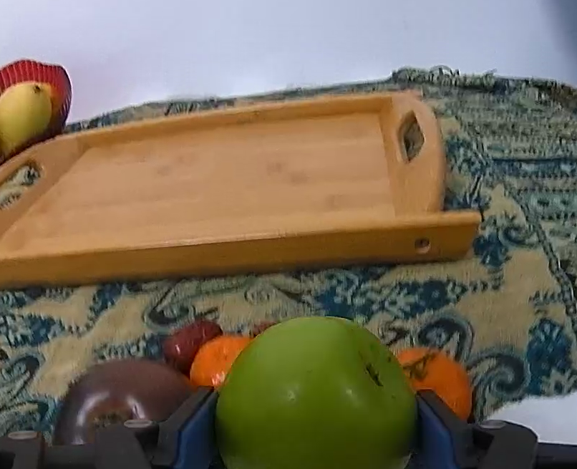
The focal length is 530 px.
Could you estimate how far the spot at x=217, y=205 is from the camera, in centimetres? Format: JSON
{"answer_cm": 36.2}

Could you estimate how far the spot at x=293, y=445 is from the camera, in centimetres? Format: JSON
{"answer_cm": 10.8}

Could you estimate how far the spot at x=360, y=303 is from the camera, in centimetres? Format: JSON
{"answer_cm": 26.6}

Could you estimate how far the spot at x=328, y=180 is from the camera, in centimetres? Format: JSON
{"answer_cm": 37.3}

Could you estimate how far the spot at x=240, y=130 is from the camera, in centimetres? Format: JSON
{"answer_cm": 49.6}

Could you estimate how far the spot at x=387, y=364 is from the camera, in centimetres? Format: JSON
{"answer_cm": 12.1}

